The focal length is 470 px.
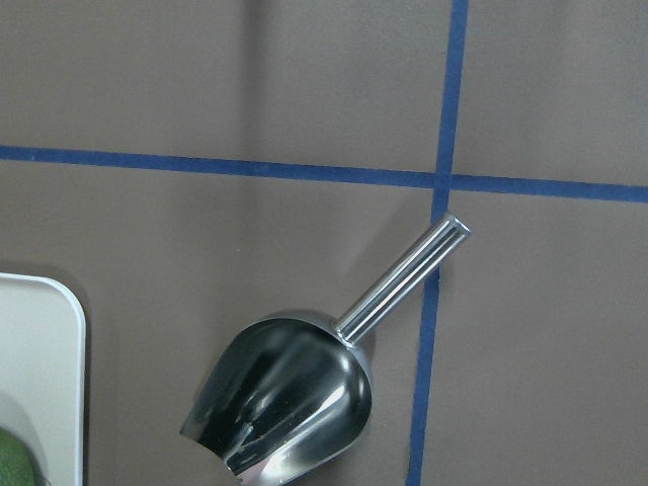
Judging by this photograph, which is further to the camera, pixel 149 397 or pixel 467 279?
pixel 149 397

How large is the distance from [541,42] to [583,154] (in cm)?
7.4

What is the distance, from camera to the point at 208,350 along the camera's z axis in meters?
0.330

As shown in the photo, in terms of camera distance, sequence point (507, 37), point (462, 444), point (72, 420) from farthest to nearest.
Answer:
point (72, 420) → point (462, 444) → point (507, 37)

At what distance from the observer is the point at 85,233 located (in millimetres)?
331

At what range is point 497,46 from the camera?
28.9 centimetres

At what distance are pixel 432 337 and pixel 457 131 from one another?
0.136m

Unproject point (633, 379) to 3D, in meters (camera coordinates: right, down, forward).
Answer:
(0.199, 0.089, 0.300)

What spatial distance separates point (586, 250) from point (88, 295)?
1.113 feet

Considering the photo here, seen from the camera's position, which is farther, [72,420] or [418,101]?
[72,420]

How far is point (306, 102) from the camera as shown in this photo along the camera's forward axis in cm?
30.5

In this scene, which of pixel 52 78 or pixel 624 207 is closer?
pixel 624 207

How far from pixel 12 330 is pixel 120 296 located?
0.083m

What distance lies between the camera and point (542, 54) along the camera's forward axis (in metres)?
0.286

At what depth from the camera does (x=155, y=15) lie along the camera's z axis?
0.311 meters

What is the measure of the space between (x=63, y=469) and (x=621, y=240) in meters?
0.417

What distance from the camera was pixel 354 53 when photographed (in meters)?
0.299

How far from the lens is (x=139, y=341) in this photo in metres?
0.335

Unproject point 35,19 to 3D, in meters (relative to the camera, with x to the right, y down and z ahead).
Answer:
(-0.199, -0.153, 0.320)

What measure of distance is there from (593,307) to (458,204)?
10.9cm

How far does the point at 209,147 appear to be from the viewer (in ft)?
1.035

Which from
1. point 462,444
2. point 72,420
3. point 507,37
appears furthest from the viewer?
point 72,420

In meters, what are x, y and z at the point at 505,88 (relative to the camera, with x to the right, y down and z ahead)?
(0.113, -0.095, 0.291)
